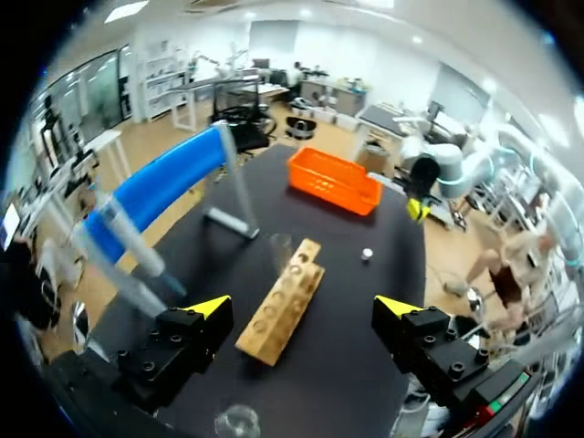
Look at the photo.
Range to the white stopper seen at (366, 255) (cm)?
Estimated at 46.9cm.
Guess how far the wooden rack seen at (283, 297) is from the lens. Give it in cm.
The wooden rack seen at (283, 297) sits about 30.3cm away.
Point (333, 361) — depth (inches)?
It's roughly 12.3in from the lens.
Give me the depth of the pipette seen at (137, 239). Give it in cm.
Roughly 16.2cm.
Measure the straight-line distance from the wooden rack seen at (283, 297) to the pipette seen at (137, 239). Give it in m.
Looks like 0.234m.
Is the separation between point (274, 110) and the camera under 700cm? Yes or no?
yes
